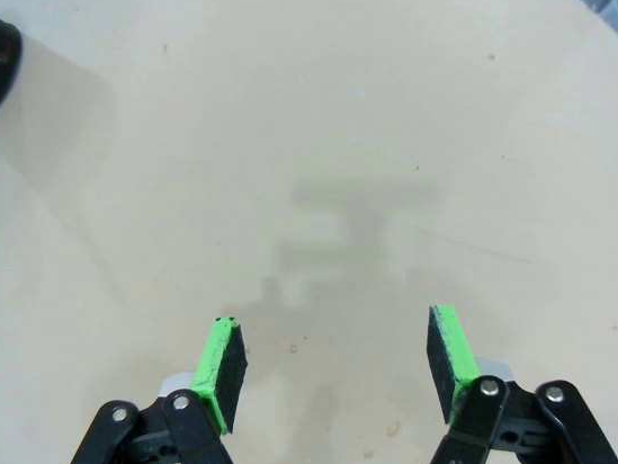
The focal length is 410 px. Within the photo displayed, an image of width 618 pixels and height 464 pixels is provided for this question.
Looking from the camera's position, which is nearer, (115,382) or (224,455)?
(224,455)

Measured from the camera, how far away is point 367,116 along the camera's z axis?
21.3cm

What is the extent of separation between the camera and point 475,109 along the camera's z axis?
21.0cm

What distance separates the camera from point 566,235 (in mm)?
208

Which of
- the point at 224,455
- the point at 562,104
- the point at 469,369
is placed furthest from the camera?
the point at 562,104

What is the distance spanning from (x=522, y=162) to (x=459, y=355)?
0.492ft

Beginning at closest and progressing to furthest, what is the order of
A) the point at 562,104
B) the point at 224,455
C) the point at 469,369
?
1. the point at 224,455
2. the point at 469,369
3. the point at 562,104

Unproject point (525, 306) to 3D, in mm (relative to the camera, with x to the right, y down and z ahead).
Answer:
(124, 43, 210)

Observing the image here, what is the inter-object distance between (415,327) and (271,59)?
0.555 feet

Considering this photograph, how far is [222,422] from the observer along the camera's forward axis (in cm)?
10.1

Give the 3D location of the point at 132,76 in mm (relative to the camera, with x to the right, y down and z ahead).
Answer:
(-108, -94, 219)

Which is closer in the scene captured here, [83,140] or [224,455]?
[224,455]

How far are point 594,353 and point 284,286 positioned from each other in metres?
0.201

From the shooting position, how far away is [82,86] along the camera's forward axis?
0.726 feet

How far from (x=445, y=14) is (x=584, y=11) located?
4.25 inches

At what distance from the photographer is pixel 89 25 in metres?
0.221

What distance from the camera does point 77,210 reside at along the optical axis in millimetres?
222

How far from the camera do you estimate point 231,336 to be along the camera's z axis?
0.130m

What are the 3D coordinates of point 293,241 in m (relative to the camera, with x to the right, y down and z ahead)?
(-0.008, 0.005, 0.216)

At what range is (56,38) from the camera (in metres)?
0.222

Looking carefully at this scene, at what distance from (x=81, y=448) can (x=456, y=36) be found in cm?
25.4

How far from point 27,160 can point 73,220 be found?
59mm
